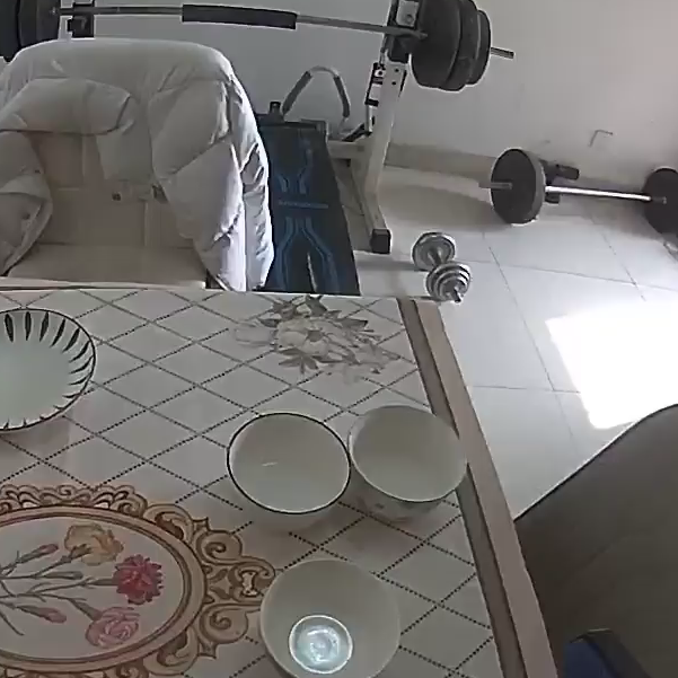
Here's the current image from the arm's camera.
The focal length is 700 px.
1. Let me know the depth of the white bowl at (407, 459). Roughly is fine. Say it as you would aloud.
Six hundred eighty-seven millimetres.
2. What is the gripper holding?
Nothing that can be seen
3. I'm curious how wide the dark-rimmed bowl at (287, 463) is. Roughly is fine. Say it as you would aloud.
One hundred sixteen millimetres.
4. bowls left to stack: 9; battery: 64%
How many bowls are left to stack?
9 bowls
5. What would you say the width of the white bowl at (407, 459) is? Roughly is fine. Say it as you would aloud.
One hundred seventeen millimetres.
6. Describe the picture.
A table with a patterned cover holds three bowls and a plate, with a covered armchair, barbells and a dumbbell on the tiled floor beyond it.
